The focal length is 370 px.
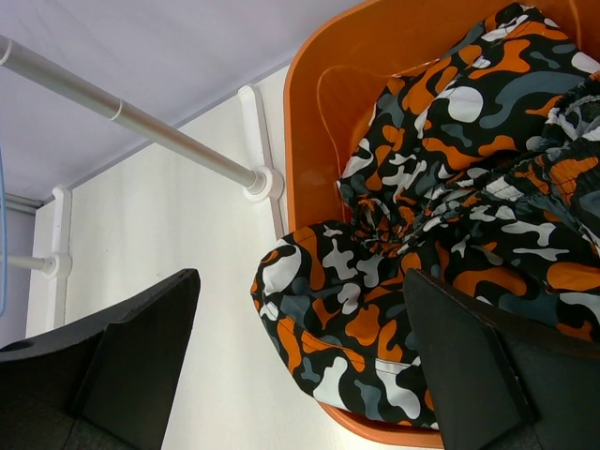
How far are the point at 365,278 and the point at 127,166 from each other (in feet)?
1.996

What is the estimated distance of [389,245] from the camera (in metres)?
0.375

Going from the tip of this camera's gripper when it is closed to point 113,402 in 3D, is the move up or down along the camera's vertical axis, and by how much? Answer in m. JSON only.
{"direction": "down", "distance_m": 0.021}

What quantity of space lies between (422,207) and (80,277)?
69.9 cm

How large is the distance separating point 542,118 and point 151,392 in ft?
0.968

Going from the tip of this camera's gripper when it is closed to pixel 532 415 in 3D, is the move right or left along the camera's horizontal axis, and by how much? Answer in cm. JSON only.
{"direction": "right", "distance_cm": 4.4}

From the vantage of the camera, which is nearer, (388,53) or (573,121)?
(573,121)

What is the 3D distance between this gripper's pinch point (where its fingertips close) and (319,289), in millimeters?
183

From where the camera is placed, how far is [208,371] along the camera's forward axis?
0.543 m

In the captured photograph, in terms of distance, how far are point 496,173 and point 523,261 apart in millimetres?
64

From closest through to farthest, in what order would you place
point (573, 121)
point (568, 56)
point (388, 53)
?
point (573, 121)
point (568, 56)
point (388, 53)

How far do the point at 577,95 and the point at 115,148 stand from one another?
0.787 metres

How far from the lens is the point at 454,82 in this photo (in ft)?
1.028

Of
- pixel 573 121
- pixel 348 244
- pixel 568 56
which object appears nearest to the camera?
pixel 573 121

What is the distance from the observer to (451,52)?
387 millimetres

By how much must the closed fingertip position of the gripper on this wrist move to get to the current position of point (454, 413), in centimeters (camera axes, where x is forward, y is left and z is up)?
(-4.7, -4.4, -3.3)

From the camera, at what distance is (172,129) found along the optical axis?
40.6 centimetres

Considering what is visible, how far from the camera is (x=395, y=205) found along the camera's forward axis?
403 millimetres

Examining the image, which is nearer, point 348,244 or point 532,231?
point 532,231

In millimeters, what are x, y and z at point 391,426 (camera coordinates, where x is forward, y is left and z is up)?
(262, -63, -142)

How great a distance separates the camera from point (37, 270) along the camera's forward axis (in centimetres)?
80.7

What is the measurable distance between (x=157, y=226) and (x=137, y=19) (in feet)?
1.089

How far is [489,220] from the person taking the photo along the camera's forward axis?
28.7cm

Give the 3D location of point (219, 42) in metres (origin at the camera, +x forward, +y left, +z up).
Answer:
(0.574, 0.132, 0.293)

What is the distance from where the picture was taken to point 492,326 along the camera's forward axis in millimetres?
85

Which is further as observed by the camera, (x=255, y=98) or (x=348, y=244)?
(x=255, y=98)

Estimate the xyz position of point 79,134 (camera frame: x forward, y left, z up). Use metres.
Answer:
(0.707, 0.437, 0.184)
